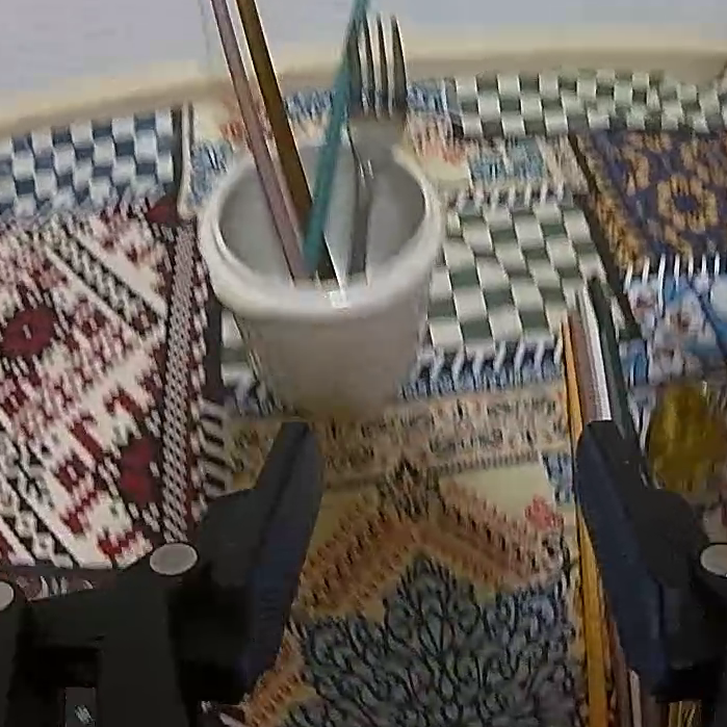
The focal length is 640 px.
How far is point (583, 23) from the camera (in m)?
0.41
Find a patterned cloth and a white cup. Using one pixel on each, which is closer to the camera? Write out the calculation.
Patterned cloth: pixel (30, 403), depth ≈ 26.1 cm
White cup: pixel (331, 345), depth ≈ 23.0 cm
Compare the depths: 23.0 < 26.1
Closer: white cup
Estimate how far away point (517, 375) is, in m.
0.30
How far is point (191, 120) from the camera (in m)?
0.37
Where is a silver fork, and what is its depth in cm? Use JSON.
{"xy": [377, 125], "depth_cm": 24.9}
